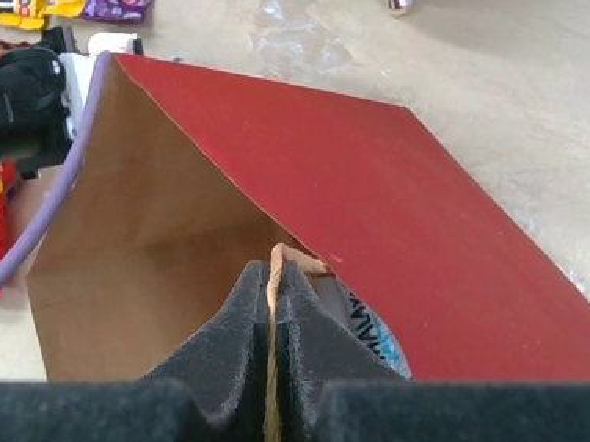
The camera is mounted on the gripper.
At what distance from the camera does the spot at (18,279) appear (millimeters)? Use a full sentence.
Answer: The depth of the spot at (18,279) is 528 mm.
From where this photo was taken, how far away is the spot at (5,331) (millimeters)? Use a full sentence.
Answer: The spot at (5,331) has a depth from the camera of 519 mm.
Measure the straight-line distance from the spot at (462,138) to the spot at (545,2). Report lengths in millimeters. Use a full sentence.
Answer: The actual distance between the spot at (462,138) and the spot at (545,2) is close to 140 mm.
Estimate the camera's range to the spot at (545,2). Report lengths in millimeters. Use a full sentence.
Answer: The camera is separated from the spot at (545,2) by 512 mm.
